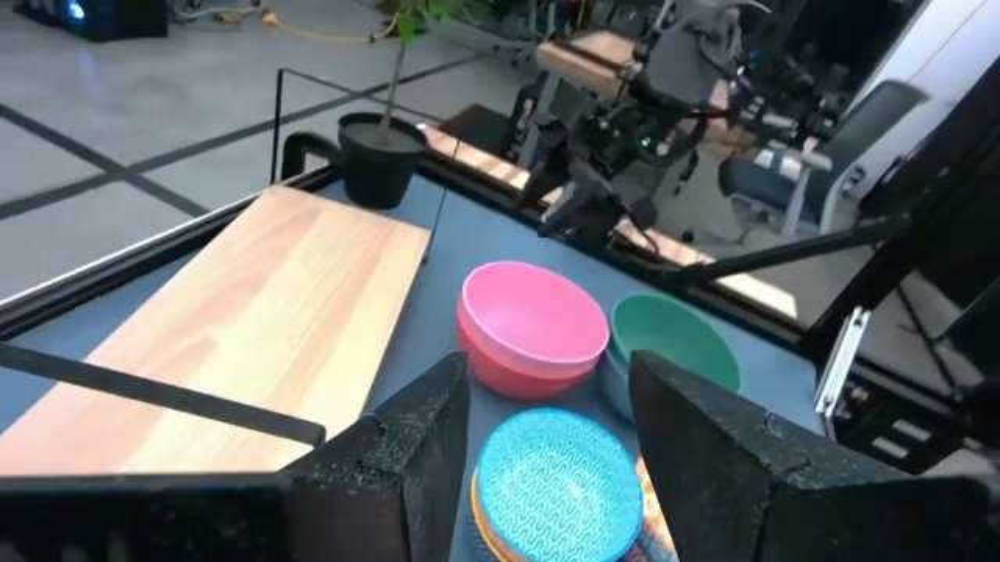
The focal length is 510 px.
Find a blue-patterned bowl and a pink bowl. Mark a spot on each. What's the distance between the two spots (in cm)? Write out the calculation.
Blue-patterned bowl: pixel (560, 492), depth ≈ 36.5 cm
Pink bowl: pixel (516, 383), depth ≈ 47.6 cm
Difference across the image ≈ 6.5 cm
Depth difference = 47.6 − 36.5 = 11.1 cm
Distance = √(difference across the image² + depth difference²) = √(6.5² + 11.1²) = 12.9 cm
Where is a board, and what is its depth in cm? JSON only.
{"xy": [261, 330], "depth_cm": 43.4}
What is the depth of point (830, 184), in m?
3.05
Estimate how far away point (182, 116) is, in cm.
266.5
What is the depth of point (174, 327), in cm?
40.2
